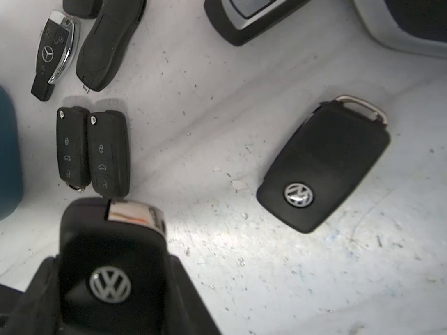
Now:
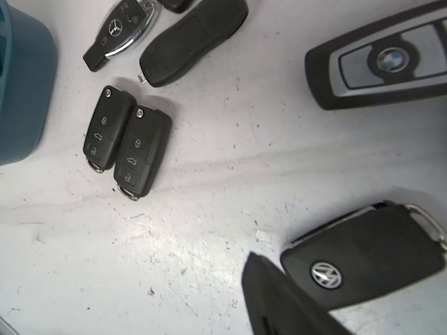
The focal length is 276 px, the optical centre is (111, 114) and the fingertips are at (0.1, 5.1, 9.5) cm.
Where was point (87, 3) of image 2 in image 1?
[21, 42]
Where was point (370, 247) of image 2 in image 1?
[322, 150]
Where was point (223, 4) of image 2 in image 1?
out of view
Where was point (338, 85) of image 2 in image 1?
[237, 20]
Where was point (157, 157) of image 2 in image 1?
[123, 154]
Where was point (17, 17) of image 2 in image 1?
out of view
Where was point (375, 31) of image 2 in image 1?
out of view
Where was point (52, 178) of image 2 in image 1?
[46, 216]
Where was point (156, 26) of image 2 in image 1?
[81, 37]
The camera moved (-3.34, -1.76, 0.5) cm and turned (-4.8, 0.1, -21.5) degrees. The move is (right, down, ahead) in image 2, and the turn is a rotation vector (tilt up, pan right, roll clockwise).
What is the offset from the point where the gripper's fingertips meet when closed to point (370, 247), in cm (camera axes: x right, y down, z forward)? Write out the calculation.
In image 1: (322, 150)
Lens distortion: small
With the camera's turn undone = (322, 150) rotated by (4.8, -0.1, 21.5) degrees = (294, 200)
Shift in x = 294 - 370 = -76 px
Pixels from centre = 294 - 111 = 183 px
Depth = (focal length × move right - pixels from centre × move ahead) / shift = (276 × (-3.34) - 183 × 0.5) / (-76) = (-921.84 - 91.5) / (-76) = -1013.34 / (-76) = 13.3 cm
Right of the camera ≈ 12.5 cm
Down from the camera ≈ 6.0 cm
Offset = (right, down, depth) - fingertips = (12.5, 6.0, 13.3) - (0.1, 5.1, 9.5) = (12.4, 0.9, 3.8) cm
Is that point where the fingertips would close? no
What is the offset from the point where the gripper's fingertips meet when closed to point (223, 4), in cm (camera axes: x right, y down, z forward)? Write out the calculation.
In image 1: out of view, so can't triangulate
Estimated depth ≈ 17.5 cm
Right of the camera ≈ 7.1 cm
Down from the camera ≈ -6.5 cm
Offset = (right, down, depth) - fingertips = (7.1, -6.5, 17.5) - (0.1, 5.1, 9.5) = (7.0, -11.6, 8.0) cm
Is that point where the fingertips would close? no
